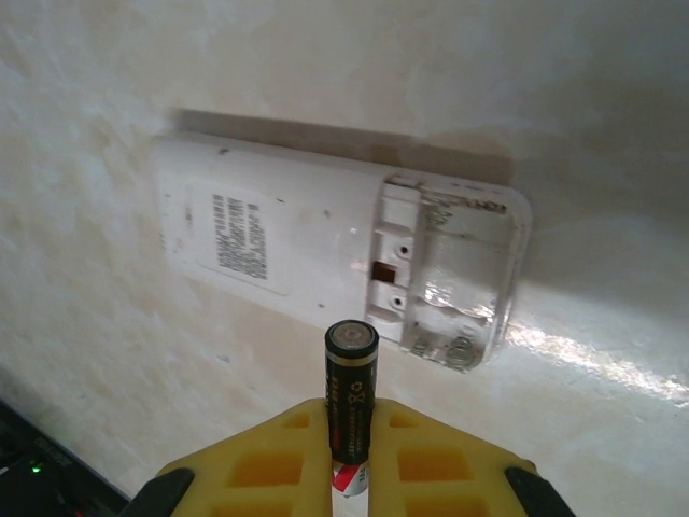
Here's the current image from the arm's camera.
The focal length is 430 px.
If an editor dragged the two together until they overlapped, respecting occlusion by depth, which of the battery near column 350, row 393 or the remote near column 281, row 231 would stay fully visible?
The battery
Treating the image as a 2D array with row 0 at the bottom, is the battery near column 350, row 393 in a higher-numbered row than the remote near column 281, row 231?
No
